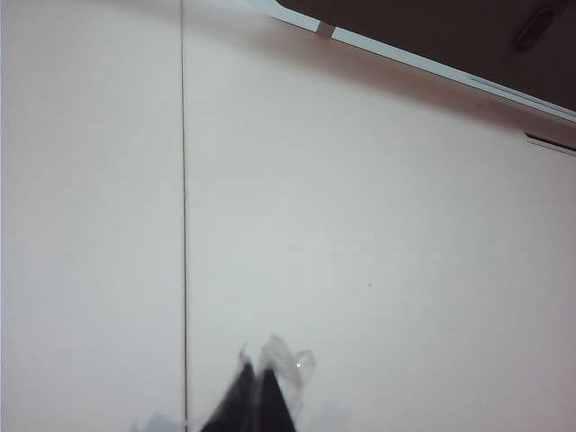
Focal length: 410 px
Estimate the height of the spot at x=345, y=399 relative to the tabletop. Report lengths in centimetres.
The spot at x=345, y=399 is 0.0 centimetres above the tabletop.
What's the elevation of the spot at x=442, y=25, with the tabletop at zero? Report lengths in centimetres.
Relative to the tabletop, the height of the spot at x=442, y=25 is 7.0 centimetres.
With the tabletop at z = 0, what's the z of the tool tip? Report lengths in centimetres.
The fingertips are 10.1 centimetres off the tabletop.
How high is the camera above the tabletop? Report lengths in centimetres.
The lens's height over the tabletop is 19.1 centimetres.
